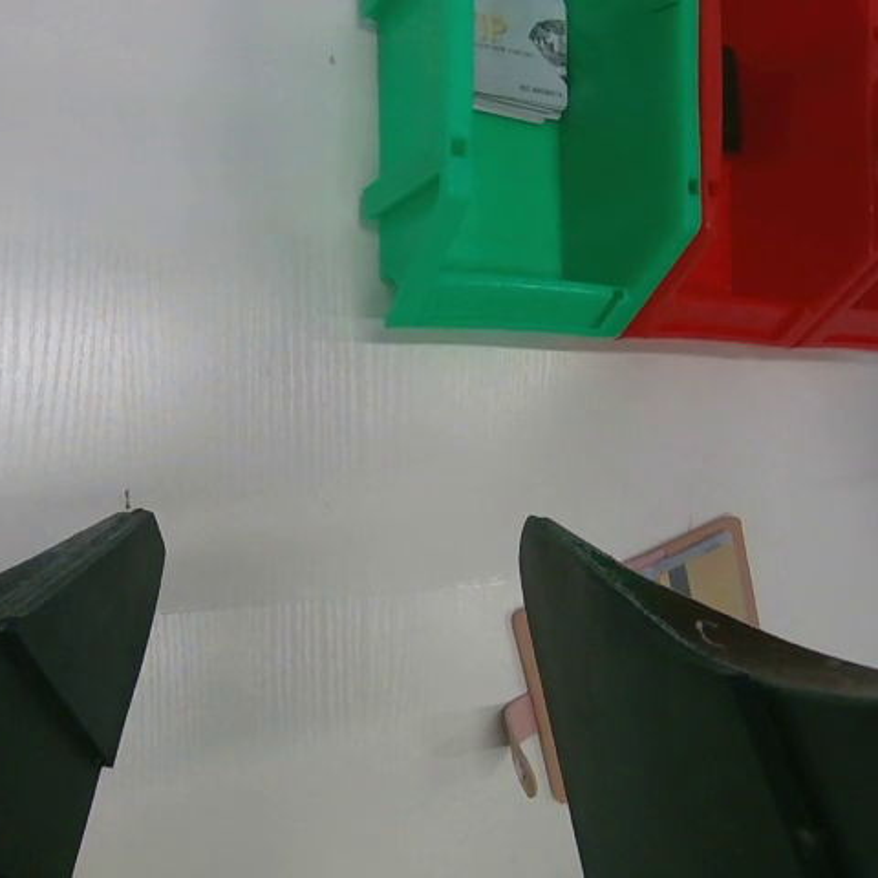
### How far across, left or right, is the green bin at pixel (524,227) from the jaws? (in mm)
right by 81

